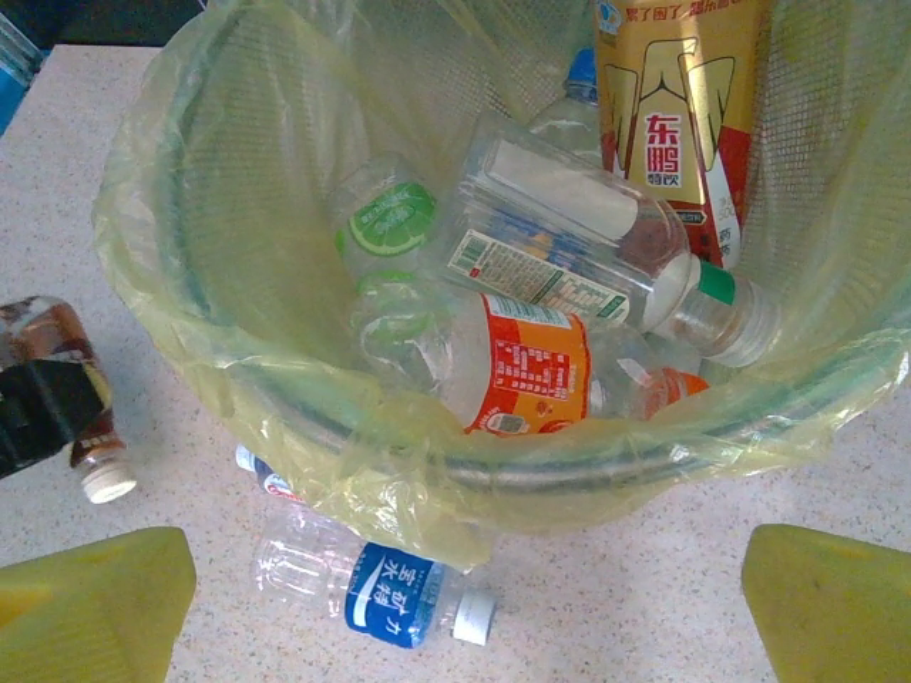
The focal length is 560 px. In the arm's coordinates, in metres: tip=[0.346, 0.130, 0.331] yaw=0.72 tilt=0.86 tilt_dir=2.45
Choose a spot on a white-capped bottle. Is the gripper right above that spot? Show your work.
White-capped bottle: at (393, 596)
Spot straight below the gripper: (545, 568)
Gap right in the image ≈ -0.090 m
Gap up in the image ≈ -0.017 m
Image right, in the arm's axes = (cos(yaw), sin(yaw)) = (cos(0.72), sin(0.72)) = (0.752, 0.659)
Image up, in the arm's axes = (-sin(yaw), cos(yaw)) = (-0.659, 0.752)
Move = gap right · image right + gap up · image up = -0.090 · (0.752, 0.659) + (-0.017) · (-0.659, 0.752) = (-0.056, -0.072) m
Goal = tip + move = (0.346, 0.130) + (-0.056, -0.072) = (0.290, 0.058) m
Distance to move = √((-0.056)² + (-0.072)²) = 0.091 m
Lined up (within 0.02 m)? 0.091 ≥ 0.02, so no
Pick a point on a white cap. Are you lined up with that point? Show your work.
White cap: at (476, 608)
Spot straight below the gripper: (545, 568)
Gap right in the image ≈ -0.042 m
Gap up in the image ≈ -0.023 m
Image right, in the arm's axes = (cos(yaw), sin(yaw)) = (cos(0.72), sin(0.72)) = (0.752, 0.659)
Image up, in the arm's axes = (-sin(yaw), cos(yaw)) = (-0.659, 0.752)
Move = gap right · image right + gap up · image up = -0.042 · (0.752, 0.659) + (-0.023) · (-0.659, 0.752) = (-0.016, -0.045) m
Goal = tip + move = (0.346, 0.130) + (-0.016, -0.045) = (0.330, 0.085) m
Distance to move = √((-0.016)² + (-0.045)²) = 0.048 m
Lined up (within 0.02 m)? 0.048 ≥ 0.02, so no
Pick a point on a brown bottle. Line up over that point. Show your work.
Brown bottle: at (39, 326)
Spot straight below the gripper: (545, 568)
Gap right in the image ≈ -0.338 m
Gap up in the image ≈ 0.157 m
Image right, in the arm's axes = (cos(yaw), sin(yaw)) = (cos(0.72), sin(0.72)) = (0.752, 0.659)
Image up, in the arm's axes = (-sin(yaw), cos(yaw)) = (-0.659, 0.752)
Move = gap right · image right + gap up · image up = -0.338 · (0.752, 0.659) + 0.157 · (-0.659, 0.752) = (-0.358, -0.105) m
Goal = tip + move = (0.346, 0.130) + (-0.358, -0.105) = (-0.012, 0.025) m
Distance to move = √((-0.358)² + (-0.105)²) = 0.373 m
Lined up to begin with (within 0.02 m)? 0.373 ≥ 0.02, so no
